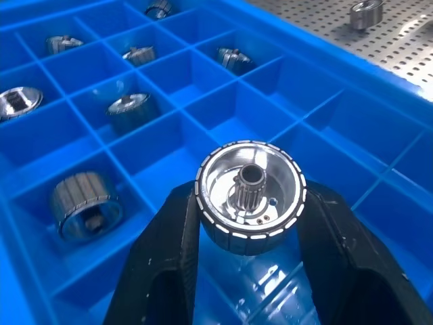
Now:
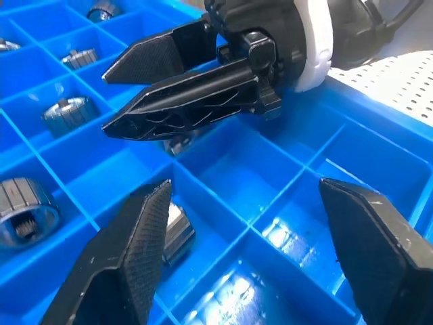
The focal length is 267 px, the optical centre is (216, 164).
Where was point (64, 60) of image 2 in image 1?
[125, 57]
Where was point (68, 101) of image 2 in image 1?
[130, 97]
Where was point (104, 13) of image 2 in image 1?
[160, 11]
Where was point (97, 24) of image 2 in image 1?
[156, 22]
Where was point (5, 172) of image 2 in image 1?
[77, 165]
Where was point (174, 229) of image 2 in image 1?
hidden
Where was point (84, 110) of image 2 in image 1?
[146, 106]
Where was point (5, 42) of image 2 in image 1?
[70, 39]
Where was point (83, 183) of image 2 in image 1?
[143, 179]
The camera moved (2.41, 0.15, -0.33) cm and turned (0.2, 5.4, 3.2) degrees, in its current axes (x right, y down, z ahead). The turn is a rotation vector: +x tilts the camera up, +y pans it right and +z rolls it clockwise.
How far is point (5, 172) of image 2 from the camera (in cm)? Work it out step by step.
In image 1: (77, 165)
Lens distortion: too large to triangulate
Depth by eye ≈ 14.3 cm
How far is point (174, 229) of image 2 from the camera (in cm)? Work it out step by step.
In image 1: hidden, so can't triangulate
Depth by eye ≈ 13.6 cm
